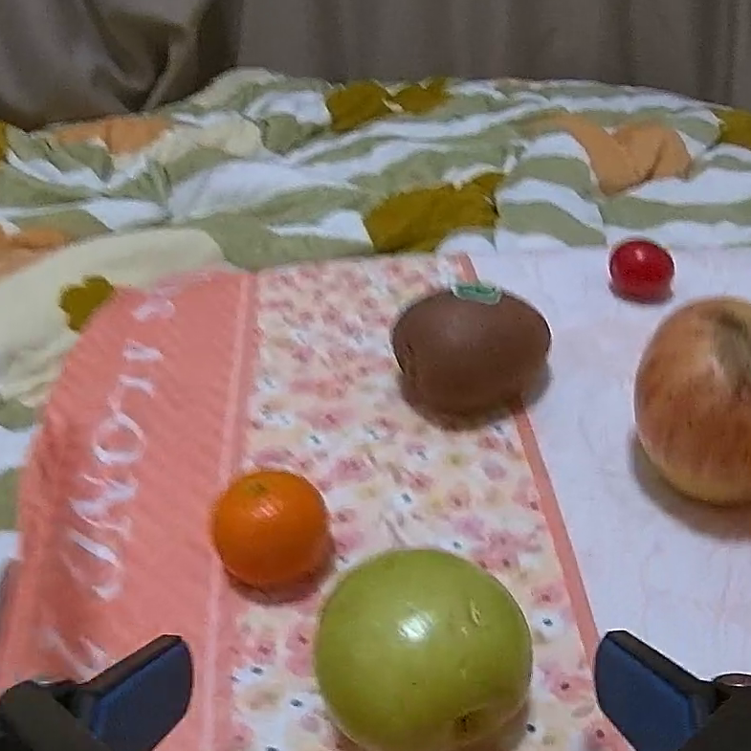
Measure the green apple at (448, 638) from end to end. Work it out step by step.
True size ≈ 5.1 cm
Edge pixels: (323, 696), (518, 607)
Apparent size = sqrt((518 - 323)^2 + (696 - 607)^2) = 214 px
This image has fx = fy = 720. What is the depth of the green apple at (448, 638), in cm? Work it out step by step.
Depth = focal length * true size / apparent size = 720 * 5.1 / 214 = 17.2 cm
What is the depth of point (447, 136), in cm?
96.3
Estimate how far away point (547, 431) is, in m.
0.27
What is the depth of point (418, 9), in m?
1.20
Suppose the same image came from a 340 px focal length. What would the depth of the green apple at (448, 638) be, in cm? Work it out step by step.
Depth = focal length * true size / apparent size = 340 * 5.1 / 214 = 8.1 cm
